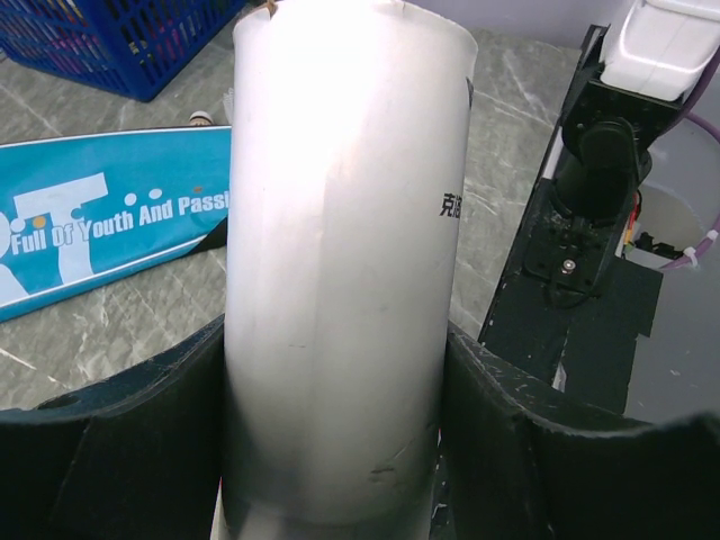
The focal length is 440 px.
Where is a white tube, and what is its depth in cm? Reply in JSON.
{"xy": [353, 92], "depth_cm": 9.0}
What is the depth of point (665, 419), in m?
0.324
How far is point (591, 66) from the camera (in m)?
0.305
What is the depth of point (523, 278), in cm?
38.7
